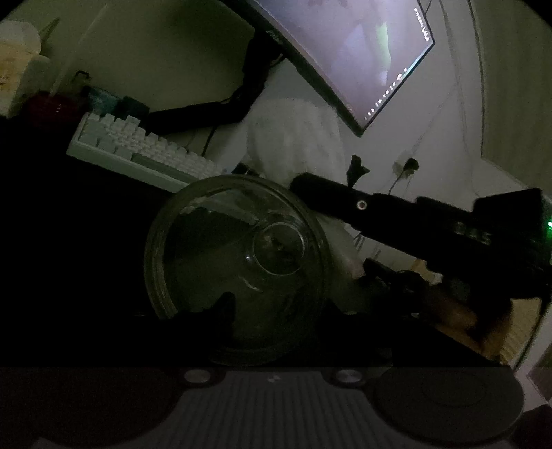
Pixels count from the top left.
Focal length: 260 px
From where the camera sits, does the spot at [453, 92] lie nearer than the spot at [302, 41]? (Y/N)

N

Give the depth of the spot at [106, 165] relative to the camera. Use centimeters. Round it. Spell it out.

Twenty-two centimetres

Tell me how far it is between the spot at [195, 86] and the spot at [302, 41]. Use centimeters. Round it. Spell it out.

Twenty-eight centimetres

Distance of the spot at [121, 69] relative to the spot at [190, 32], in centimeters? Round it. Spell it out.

Sixteen centimetres

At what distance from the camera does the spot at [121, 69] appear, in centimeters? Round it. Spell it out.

Thirty-six centimetres

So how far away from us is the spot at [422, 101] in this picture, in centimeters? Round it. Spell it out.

Eighty-three centimetres

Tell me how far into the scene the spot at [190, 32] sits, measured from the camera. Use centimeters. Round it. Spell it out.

Thirty-nine centimetres

